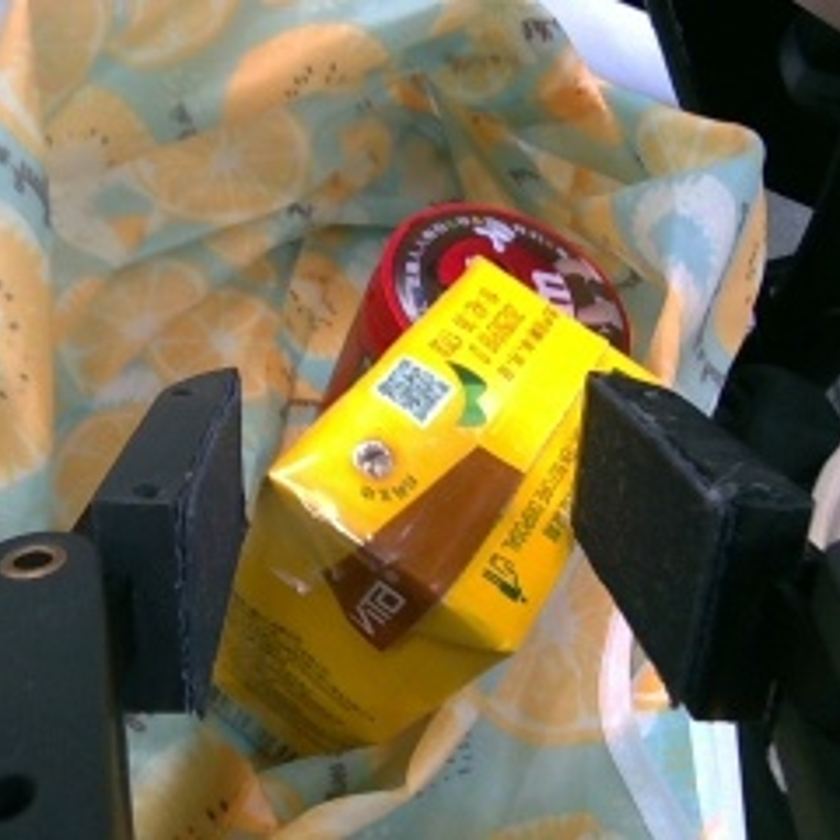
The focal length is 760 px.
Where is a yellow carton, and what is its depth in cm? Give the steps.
Location: (411, 533)
Opposite edges: (294, 449), (536, 615)
Apparent size = √((536 - 294)² + (615 - 449)²) = 293 px
Physical size ≈ 3.9 cm
Distance = focal length × physical size / apparent size = 760 × 3.9 / 293 = 10.1 cm
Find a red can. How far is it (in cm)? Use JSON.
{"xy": [453, 236], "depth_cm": 18.7}
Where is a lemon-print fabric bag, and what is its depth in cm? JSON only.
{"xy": [204, 145], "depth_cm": 19.6}
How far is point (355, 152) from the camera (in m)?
0.250
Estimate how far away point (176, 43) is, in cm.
17.6
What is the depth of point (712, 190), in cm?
16.5
